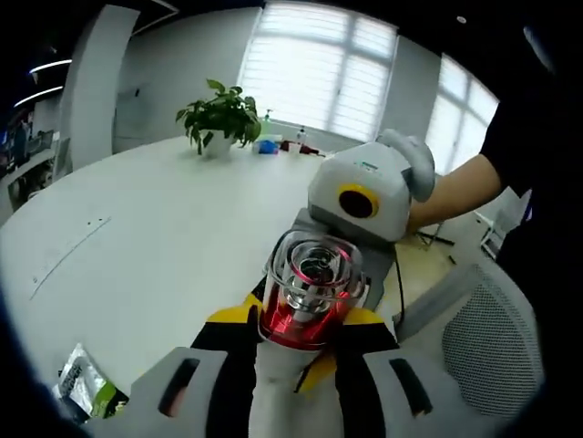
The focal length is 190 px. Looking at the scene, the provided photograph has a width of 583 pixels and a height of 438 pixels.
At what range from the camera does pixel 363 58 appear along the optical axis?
163.6cm

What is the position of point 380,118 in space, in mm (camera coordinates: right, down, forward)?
(1025, -1226, 1955)

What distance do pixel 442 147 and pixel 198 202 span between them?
292.4 cm

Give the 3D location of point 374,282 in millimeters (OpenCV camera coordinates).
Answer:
(59, 47, 131)

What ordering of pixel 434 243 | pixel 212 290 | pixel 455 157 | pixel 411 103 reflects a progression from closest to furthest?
pixel 212 290 → pixel 411 103 → pixel 455 157 → pixel 434 243

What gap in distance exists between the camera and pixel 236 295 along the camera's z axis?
0.794 feet

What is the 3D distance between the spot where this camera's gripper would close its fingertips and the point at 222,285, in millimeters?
167

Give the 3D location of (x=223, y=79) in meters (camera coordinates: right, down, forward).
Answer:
(-0.901, -1.740, 1.830)

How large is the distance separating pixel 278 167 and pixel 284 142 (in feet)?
1.604

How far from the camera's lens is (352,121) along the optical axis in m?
2.053

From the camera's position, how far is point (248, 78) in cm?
185.1

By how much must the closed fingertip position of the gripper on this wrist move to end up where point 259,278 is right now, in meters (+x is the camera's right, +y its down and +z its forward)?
(-0.053, 0.039, 0.154)

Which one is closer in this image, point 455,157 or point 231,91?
point 231,91

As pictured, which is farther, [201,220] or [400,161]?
[201,220]

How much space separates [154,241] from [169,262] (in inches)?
2.60

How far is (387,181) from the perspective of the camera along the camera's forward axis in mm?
97

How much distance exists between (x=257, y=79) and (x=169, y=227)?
230.3 cm

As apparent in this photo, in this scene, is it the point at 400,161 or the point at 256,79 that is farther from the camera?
the point at 256,79

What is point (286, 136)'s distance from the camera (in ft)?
7.024

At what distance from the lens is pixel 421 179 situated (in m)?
0.103

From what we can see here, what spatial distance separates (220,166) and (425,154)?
71.7 centimetres

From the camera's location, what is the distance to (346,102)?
194.8 cm

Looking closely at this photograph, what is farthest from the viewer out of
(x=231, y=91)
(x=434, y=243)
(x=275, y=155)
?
(x=434, y=243)

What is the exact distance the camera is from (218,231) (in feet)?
1.158

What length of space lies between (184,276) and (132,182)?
0.441 m

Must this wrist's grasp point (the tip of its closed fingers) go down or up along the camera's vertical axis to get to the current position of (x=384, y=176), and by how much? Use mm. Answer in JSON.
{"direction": "up", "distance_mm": 74}

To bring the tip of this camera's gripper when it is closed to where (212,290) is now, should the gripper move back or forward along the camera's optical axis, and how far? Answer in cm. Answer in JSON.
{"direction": "forward", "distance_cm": 11.2}
